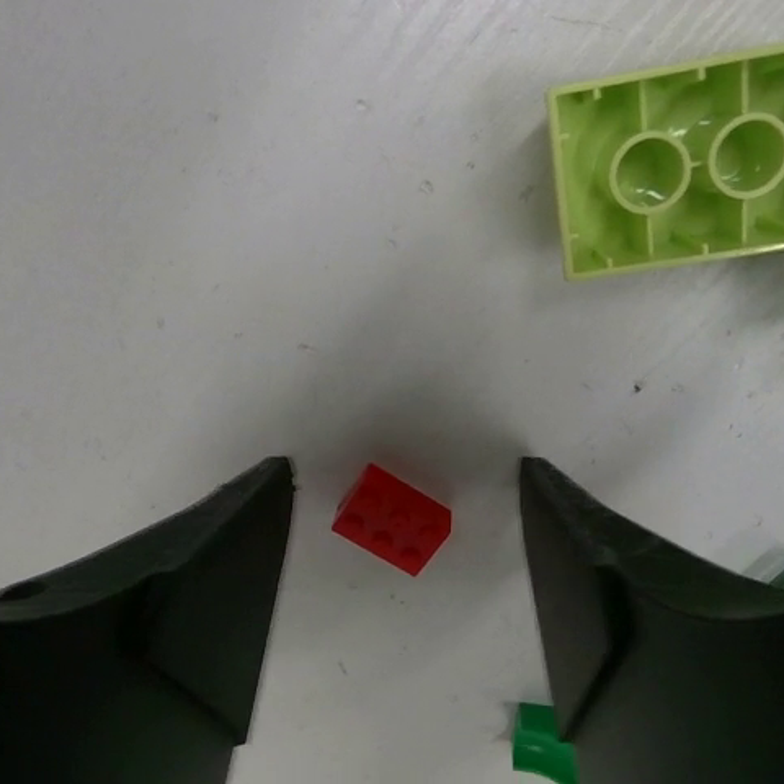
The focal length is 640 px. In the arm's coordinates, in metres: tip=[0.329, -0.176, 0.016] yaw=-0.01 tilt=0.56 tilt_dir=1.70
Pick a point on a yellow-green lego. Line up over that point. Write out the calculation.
Yellow-green lego: pixel (711, 159)
Where the gripper would land: (404, 466)
Gap right in the image ≈ 0.054 m
Gap up in the image ≈ 0.067 m
Image right, in the arm's axes = (cos(yaw), sin(yaw)) = (cos(-0.01), sin(-0.01)) = (1.000, -0.010)
Image up, in the arm's axes = (-sin(yaw), cos(yaw)) = (0.010, 1.000)
Move = gap right * image right + gap up * image up = 0.054 * (1.000, -0.010) + 0.067 * (0.010, 1.000) = (0.055, 0.066) m
Goal = tip + move = (0.329, -0.176) + (0.055, 0.066) = (0.384, -0.110) m
Length of the move = sqrt(0.055^2 + 0.066^2) = 0.086 m
Lined up already (within 0.02 m)? 0.086 >= 0.02, so no
